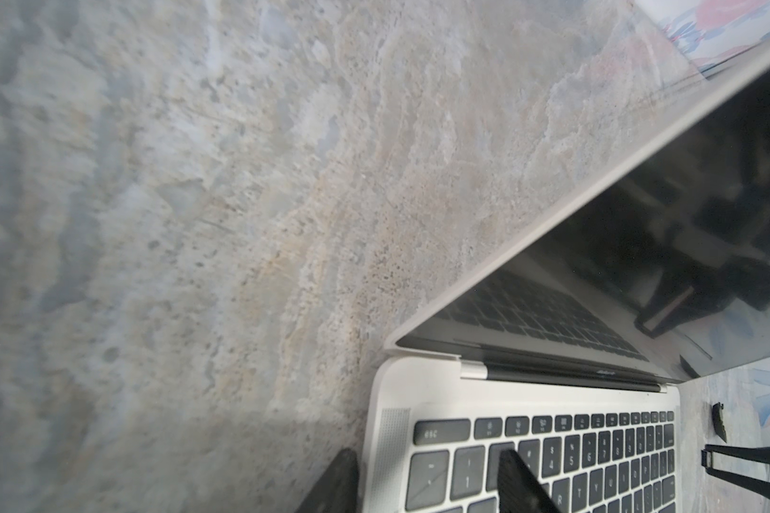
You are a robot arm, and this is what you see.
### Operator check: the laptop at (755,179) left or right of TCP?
Hmm, right.

